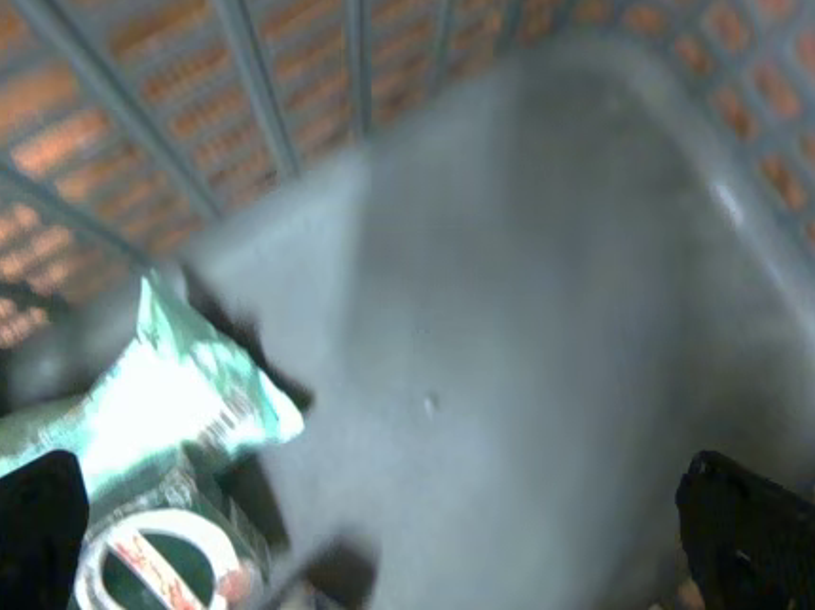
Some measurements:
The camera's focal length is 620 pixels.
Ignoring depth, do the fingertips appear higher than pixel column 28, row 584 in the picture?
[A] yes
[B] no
[A] yes
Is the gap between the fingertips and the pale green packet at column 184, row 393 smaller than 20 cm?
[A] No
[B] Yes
[B] Yes
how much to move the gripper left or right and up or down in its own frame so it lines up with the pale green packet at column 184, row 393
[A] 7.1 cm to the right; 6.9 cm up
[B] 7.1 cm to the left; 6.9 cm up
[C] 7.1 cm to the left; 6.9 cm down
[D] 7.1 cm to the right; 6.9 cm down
[C] 7.1 cm to the left; 6.9 cm down
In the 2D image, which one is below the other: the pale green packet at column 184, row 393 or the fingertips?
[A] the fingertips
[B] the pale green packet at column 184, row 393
[A] the fingertips
